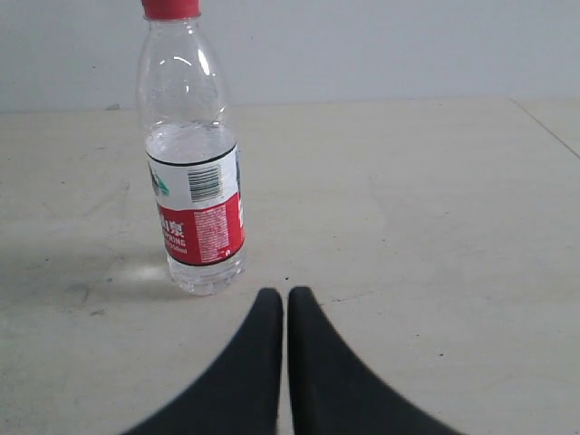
the depth at the spot at (58, 302)?
Answer: about 13.9 inches
So how far is the spot at (43, 412) from the spot at (58, 302)?
Answer: about 3.7 inches
Between the spot at (336, 357) and the spot at (214, 29), what's the distance?
Answer: about 23.0 inches
Tell me if the spot at (358, 129) is nearer to the camera than 40 inches.
Answer: yes
how far the spot at (398, 110) from the spot at (358, 129)
Answer: about 3.4 inches
What distance is the spot at (398, 110) from the camera at?
Answer: about 25.3 inches
What's the z-distance of the spot at (336, 357) from the camera?
Answer: about 3.2 inches
